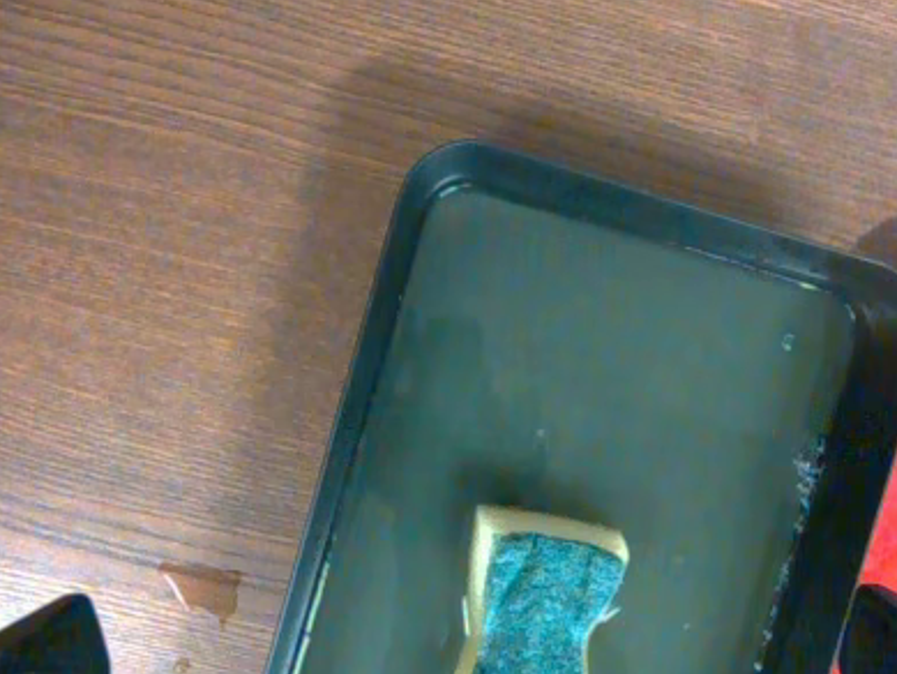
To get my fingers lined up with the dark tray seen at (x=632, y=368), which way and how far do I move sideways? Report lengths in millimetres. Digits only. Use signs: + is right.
59
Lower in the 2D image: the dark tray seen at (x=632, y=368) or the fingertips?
the fingertips
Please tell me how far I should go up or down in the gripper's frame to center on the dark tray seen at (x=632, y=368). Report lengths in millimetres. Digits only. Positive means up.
-57
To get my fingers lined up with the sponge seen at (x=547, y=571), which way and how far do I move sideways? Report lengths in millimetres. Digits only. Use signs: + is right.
24
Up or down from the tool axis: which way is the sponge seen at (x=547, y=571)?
down
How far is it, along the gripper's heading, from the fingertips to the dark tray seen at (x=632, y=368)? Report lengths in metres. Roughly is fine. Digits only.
0.19
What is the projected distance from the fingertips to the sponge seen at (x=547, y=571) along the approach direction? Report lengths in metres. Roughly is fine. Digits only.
0.14
